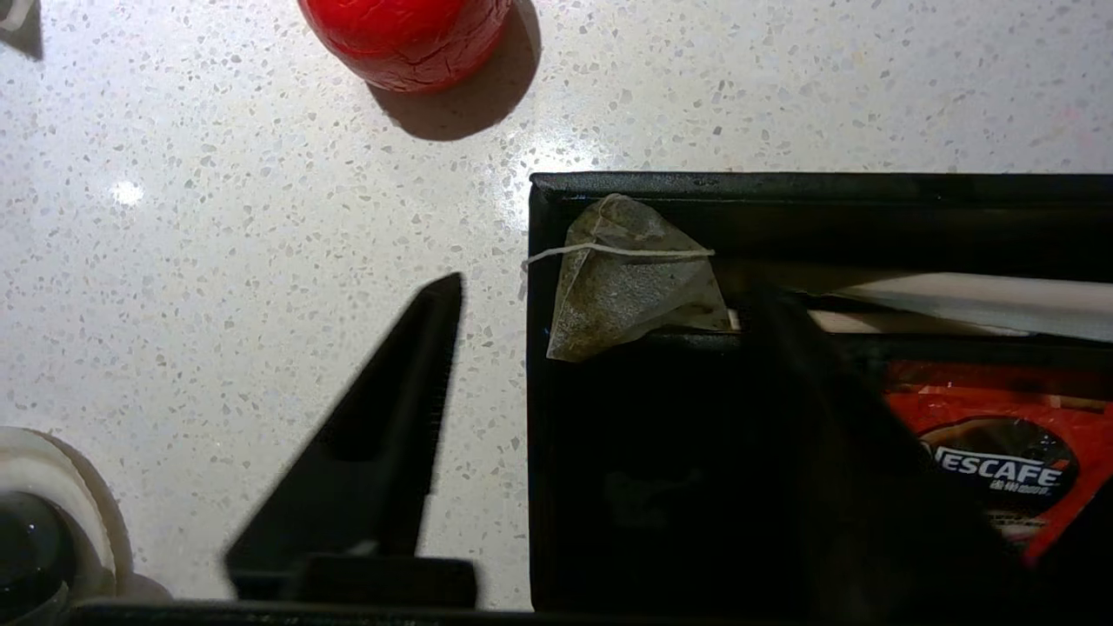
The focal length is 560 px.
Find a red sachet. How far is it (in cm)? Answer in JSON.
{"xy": [992, 452], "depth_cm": 15.4}
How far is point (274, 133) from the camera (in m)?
0.24
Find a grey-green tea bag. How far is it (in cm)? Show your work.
Location: (630, 286)
Edge pixels: (557, 285), (711, 254)
Size in pixels = √((711 - 557)² + (285 - 254)²) = 157 px
Real size ≈ 3.6 cm
Depth = focal length · real size / size in pixels = 560 · 3.6 / 157 = 12.8 cm
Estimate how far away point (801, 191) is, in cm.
12.3
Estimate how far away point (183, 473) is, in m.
0.25
